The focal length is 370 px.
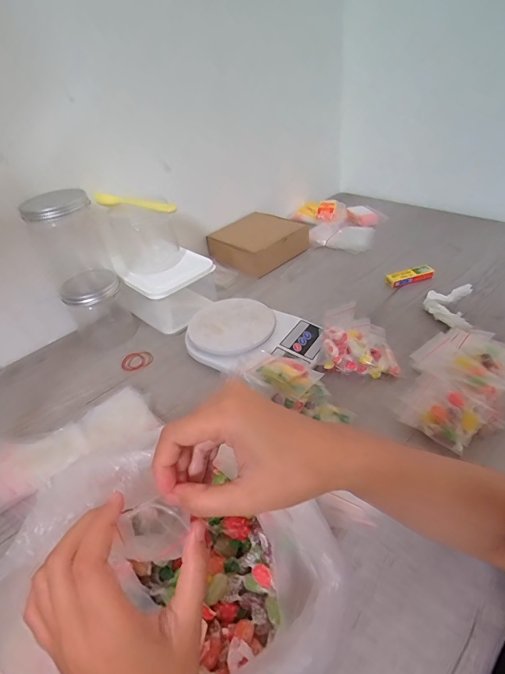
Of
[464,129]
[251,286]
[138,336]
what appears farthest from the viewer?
[251,286]

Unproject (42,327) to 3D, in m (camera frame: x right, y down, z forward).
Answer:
(-0.363, -0.016, 0.646)

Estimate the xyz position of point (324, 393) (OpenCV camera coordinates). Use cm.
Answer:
(9.0, 7.1, 46.4)

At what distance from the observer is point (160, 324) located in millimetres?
636

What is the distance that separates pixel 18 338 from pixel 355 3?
646mm

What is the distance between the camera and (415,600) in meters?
0.305

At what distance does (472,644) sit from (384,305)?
475 mm

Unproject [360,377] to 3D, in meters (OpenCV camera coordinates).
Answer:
(0.146, 0.055, 0.504)

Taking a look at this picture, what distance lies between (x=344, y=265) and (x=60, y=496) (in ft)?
2.154

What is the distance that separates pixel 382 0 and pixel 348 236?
512 mm

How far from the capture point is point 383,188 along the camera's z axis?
82.2 centimetres

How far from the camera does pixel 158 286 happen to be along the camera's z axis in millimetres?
588

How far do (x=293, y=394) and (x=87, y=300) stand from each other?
1.164 feet

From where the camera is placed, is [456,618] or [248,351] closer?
[456,618]

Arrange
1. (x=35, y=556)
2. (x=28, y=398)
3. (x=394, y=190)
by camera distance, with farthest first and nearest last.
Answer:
1. (x=394, y=190)
2. (x=28, y=398)
3. (x=35, y=556)

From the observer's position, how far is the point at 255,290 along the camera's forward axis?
0.689 m

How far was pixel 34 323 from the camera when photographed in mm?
637

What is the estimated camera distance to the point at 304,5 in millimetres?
431

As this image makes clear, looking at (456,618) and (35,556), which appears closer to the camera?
(35,556)

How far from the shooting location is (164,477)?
0.213m

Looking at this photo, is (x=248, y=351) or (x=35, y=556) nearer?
(x=35, y=556)

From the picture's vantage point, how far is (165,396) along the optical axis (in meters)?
0.515

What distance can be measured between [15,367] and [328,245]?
25.20 inches
